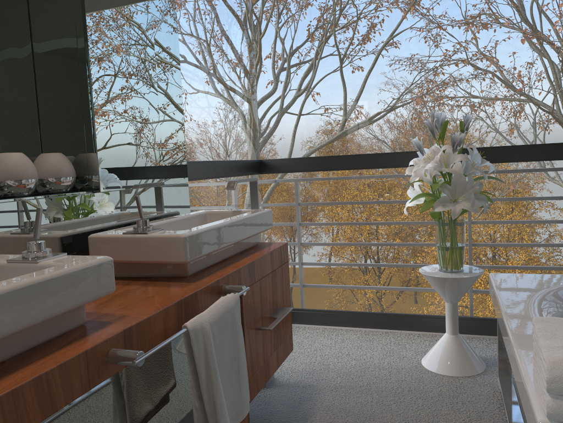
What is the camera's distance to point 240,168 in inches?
112

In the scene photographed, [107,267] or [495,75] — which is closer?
[107,267]

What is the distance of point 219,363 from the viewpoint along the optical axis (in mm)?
1277

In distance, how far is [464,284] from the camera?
230 cm

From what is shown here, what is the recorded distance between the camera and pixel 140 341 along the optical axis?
111 centimetres

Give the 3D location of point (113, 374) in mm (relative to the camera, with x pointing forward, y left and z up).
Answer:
(1018, 351, -350)

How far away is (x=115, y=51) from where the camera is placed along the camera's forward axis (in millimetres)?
1743

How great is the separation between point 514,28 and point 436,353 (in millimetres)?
14928

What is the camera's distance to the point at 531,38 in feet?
34.3

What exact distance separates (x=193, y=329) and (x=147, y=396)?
0.22 m

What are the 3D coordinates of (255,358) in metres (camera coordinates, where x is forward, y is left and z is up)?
(1.75, 0.09, -0.55)

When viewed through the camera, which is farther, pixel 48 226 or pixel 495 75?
pixel 495 75

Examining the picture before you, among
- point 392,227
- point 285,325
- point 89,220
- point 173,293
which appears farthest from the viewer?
point 392,227

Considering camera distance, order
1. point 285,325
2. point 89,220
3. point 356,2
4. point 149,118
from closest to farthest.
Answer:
point 89,220, point 149,118, point 285,325, point 356,2

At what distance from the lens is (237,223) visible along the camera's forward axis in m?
1.77

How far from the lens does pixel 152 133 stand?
195 centimetres

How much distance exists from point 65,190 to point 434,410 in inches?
65.5

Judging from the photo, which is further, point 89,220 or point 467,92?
point 467,92

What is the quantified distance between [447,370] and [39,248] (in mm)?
1950

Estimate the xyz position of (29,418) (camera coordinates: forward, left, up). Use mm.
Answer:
(816, 421, -354)

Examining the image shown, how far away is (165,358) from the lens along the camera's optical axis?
1.29 metres

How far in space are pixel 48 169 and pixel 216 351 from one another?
31.4 inches

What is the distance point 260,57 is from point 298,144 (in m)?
9.89
